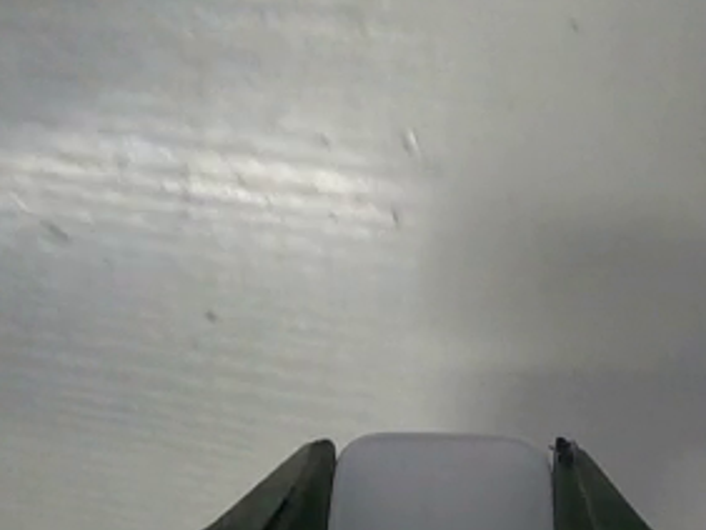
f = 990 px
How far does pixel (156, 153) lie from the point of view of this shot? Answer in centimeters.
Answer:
18.4 centimetres
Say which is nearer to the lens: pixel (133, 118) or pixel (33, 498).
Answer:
Pixel (133, 118)
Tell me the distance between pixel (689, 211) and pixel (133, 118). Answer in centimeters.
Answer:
9.9 centimetres
